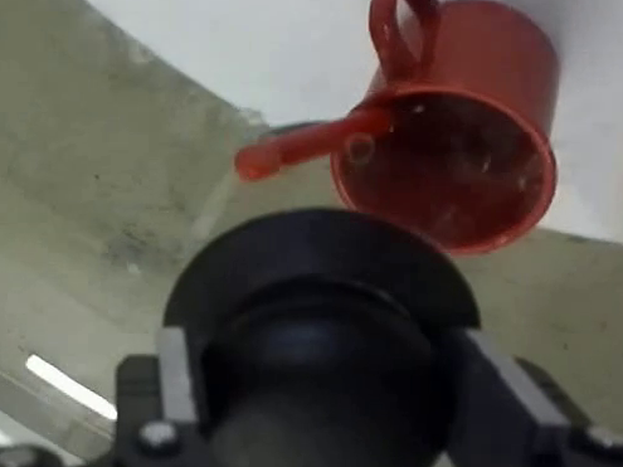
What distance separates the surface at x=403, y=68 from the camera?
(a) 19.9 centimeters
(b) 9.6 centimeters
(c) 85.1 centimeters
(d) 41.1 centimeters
d
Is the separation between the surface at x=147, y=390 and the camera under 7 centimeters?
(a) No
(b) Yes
a
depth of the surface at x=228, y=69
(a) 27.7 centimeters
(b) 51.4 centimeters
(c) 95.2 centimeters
b
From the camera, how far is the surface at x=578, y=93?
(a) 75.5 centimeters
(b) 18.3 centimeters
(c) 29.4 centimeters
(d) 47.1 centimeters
d
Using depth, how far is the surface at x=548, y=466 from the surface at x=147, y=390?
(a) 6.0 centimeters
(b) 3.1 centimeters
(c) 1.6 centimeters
a
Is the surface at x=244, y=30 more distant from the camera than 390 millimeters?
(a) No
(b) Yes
b
